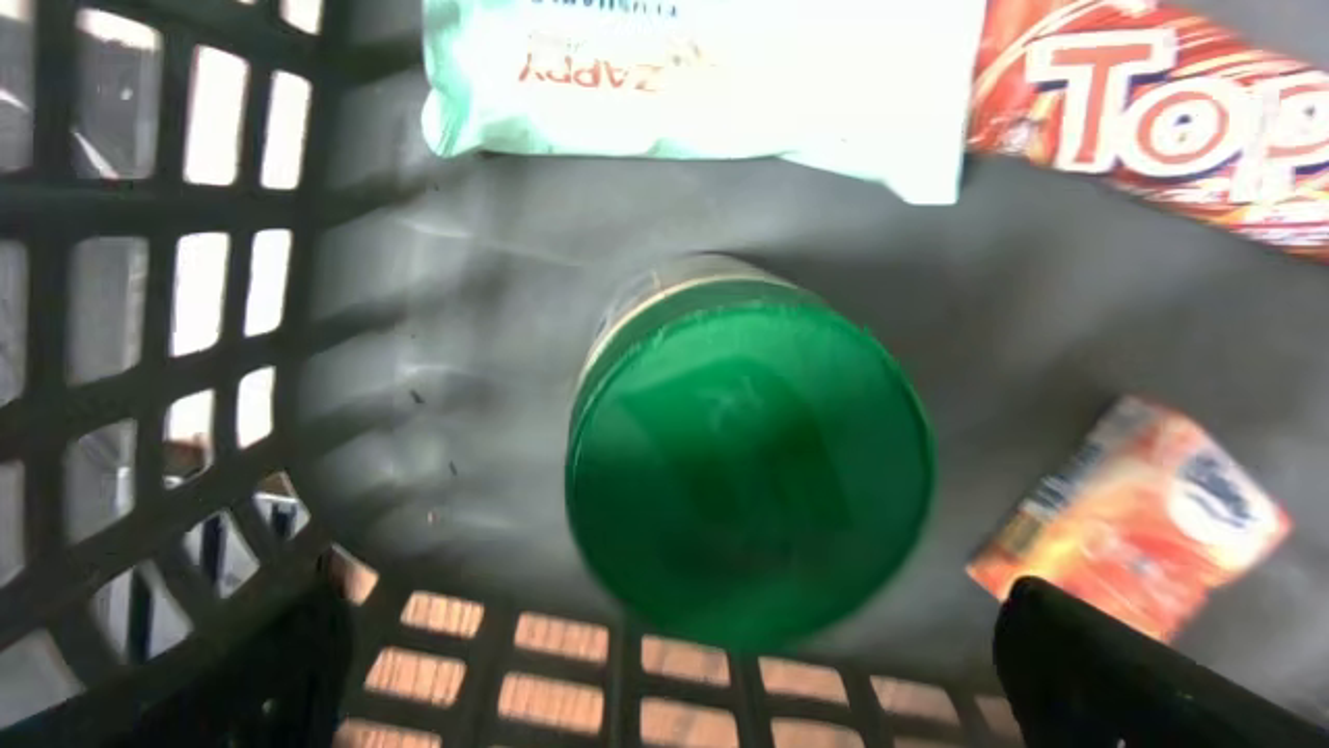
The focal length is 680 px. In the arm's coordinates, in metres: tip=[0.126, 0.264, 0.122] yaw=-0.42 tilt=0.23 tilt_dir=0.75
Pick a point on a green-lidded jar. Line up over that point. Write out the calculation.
Green-lidded jar: at (748, 470)
Where the gripper would land: (653, 544)
Offset right in the image ≈ 0.016 m
Offset up in the image ≈ 0.014 m
Image right, in the arm's axes = (cos(yaw), sin(yaw)) = (cos(-0.42), sin(-0.42)) = (0.913, -0.408)
Image up, in the arm's axes = (-sin(yaw), cos(yaw)) = (0.408, 0.913)
Move = offset right * image right + offset up * image up = 0.016 * (0.913, -0.408) + 0.014 * (0.408, 0.913) = (0.020, 0.006) m
New position = tip + move = (0.126, 0.264) + (0.020, 0.006) = (0.146, 0.270) m
Distance to move = sqrt(0.020^2 + 0.006^2) = 0.021 m
Lined up already (within 0.02 m)? 0.021 >= 0.02, so no
